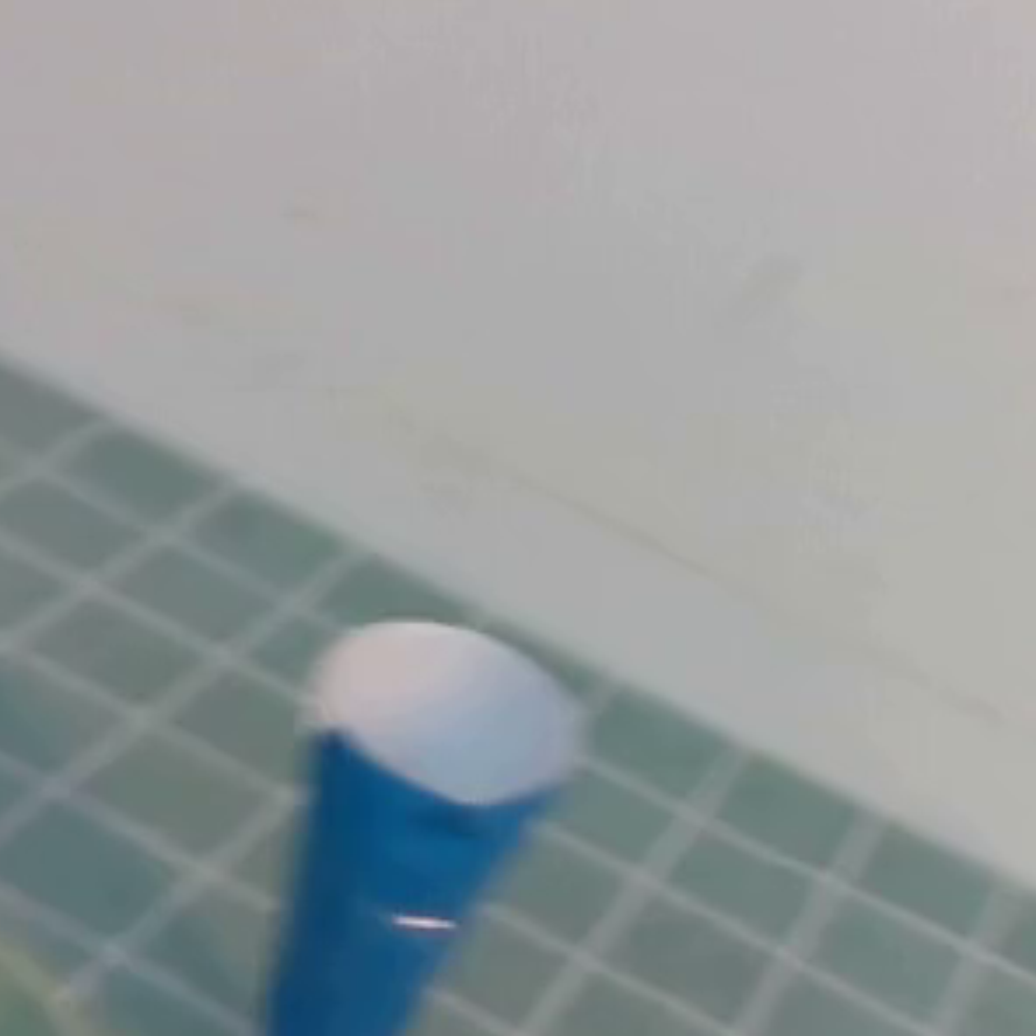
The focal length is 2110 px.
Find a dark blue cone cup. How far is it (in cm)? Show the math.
Pixel: (442, 740)
Opposite edges: (270, 991), (493, 639)
Size in the image = sqrt((493 - 270)^2 + (991 - 639)^2) = 417 px
Real size ≈ 9.2 cm
Depth = focal length * real size / size in the image = 2110 * 9.2 / 417 = 46.6 cm
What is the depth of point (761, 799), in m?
0.668
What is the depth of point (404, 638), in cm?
44.7
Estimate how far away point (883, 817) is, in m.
0.682
